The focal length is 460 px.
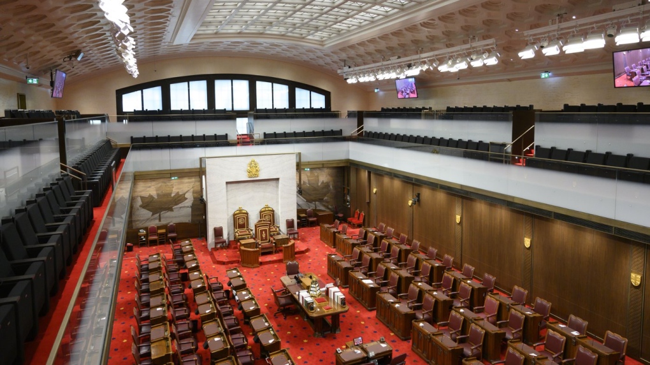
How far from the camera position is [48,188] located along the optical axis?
8.34 m

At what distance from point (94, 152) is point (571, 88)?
16699 mm

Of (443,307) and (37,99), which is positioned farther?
(37,99)

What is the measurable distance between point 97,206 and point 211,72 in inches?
711

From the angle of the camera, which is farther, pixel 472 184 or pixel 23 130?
pixel 472 184

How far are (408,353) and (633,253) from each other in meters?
5.60

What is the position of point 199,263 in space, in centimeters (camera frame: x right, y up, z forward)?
(-484, -313, 1778)

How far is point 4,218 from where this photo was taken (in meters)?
5.84

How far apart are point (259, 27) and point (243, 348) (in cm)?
1586

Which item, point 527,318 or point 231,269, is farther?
point 231,269

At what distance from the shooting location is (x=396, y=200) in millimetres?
19703

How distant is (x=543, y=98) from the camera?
18.3 metres

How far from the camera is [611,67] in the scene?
15367 millimetres

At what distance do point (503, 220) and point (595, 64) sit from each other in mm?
6671

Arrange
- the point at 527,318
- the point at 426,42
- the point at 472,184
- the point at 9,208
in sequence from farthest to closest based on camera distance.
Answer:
the point at 426,42 > the point at 472,184 > the point at 527,318 > the point at 9,208

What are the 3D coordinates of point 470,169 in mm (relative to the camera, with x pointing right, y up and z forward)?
(4643, 427, 14656)

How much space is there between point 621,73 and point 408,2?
7.06m

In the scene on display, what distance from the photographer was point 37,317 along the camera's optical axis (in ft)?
15.4

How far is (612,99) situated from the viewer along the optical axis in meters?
15.7

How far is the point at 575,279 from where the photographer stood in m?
11.9

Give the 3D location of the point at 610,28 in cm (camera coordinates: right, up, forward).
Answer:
(680, 367, 1094)

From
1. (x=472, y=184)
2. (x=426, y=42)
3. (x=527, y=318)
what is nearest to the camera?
(x=527, y=318)

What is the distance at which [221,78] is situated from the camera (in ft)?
92.1
